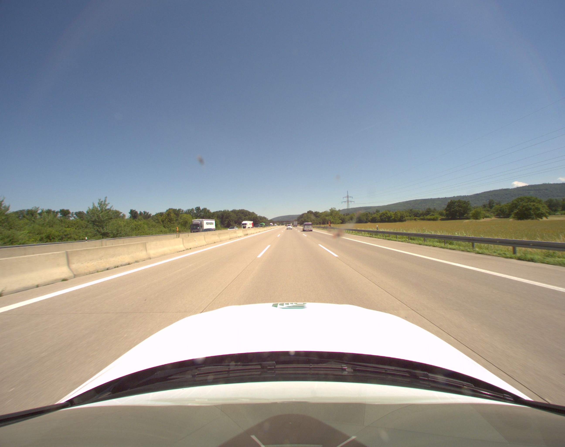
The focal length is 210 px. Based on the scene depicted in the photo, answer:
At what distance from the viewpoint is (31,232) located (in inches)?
1052

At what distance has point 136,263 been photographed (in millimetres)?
8830

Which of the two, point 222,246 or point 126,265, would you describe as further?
point 222,246

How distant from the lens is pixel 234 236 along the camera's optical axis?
85.2 ft

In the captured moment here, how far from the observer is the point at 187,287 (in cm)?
520

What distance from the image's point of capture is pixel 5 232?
24.4 meters

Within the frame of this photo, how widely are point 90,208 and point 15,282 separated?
39754mm

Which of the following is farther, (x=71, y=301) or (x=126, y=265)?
(x=126, y=265)

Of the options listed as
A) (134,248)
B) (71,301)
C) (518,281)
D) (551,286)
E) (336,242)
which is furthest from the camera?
(336,242)

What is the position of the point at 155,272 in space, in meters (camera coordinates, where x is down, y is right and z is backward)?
(1.63, -4.31, -6.95)

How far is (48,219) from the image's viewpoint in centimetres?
3199

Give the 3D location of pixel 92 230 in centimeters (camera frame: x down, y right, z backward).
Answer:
(128, -3125, -3398)

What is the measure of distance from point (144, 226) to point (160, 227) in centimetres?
758

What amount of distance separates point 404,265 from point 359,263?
59.4 inches

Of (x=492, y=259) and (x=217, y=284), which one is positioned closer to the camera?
(x=217, y=284)

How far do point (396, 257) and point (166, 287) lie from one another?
338 inches

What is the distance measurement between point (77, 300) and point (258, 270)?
4.31 m

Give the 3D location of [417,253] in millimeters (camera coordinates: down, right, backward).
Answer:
(1510, 6543, -10538)

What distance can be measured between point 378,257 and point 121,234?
4573 cm

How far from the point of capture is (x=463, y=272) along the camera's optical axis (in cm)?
630

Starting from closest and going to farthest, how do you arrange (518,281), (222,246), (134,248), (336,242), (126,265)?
(518,281), (126,265), (134,248), (222,246), (336,242)

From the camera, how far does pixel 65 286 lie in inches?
217

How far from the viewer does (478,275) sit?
6000mm
